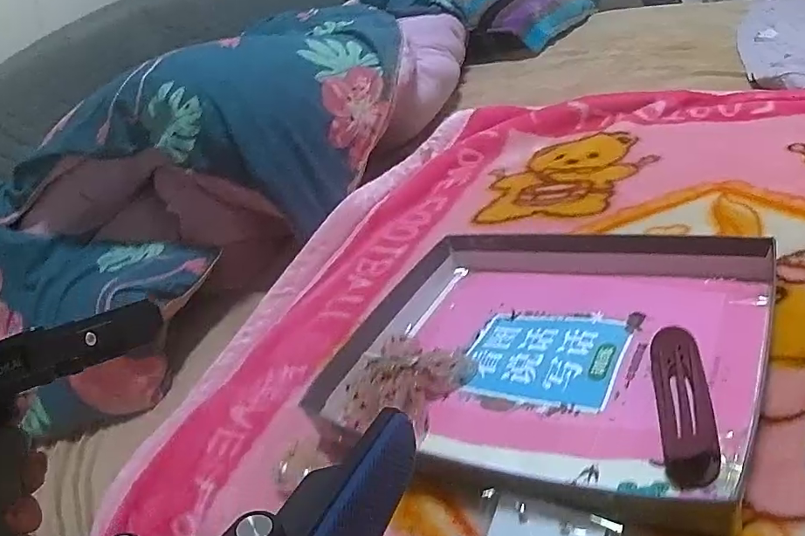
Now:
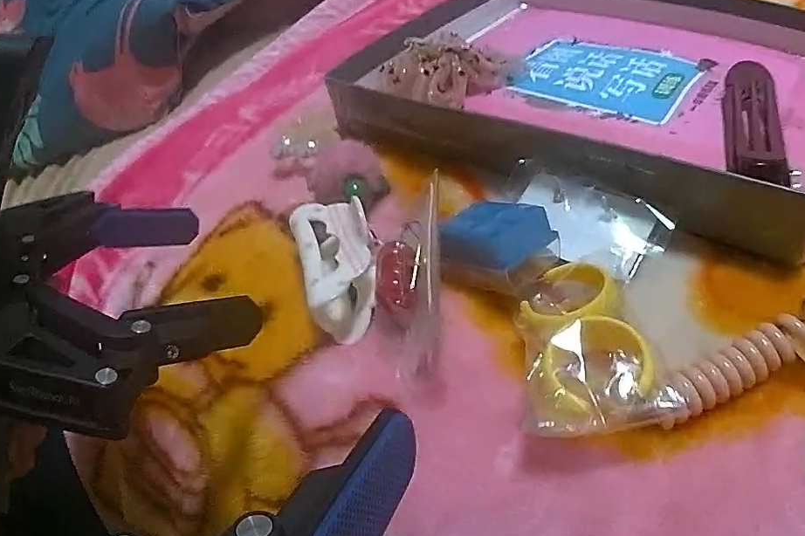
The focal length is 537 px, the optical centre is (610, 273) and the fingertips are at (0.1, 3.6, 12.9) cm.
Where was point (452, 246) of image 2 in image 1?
out of view
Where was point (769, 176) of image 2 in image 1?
[698, 475]
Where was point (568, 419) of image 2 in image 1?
out of view
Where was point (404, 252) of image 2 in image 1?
out of view
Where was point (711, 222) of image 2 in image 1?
[652, 521]
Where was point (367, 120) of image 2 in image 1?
[345, 439]
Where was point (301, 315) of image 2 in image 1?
out of view
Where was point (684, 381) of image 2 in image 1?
out of view
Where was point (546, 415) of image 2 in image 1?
out of view
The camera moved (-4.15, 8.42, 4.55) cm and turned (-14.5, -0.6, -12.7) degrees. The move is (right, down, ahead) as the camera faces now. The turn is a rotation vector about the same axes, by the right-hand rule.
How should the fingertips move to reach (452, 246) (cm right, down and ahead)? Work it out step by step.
Match in image 1: out of view, so can't triangulate
Depth by eye ≈ 20.9 cm
Right of the camera ≈ -6.4 cm
Down from the camera ≈ -1.1 cm
From the fingertips = (right, down, depth) − fingertips = (-6.4, -1.1, 20.9) − (0.1, 3.6, 12.9) = (-6.5, -4.7, 8.0) cm
Between the fingers? no
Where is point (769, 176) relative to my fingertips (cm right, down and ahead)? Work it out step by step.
Match in image 1: (698, 475)
Lens distortion: too large to triangulate
Depth by eye ≈ 24.4 cm
Right of the camera ≈ 7.5 cm
Down from the camera ≈ -4.6 cm
From the fingertips = (right, down, depth) − fingertips = (7.5, -4.6, 24.4) − (0.1, 3.6, 12.9) = (7.4, -8.2, 11.5) cm
Between the fingers? no
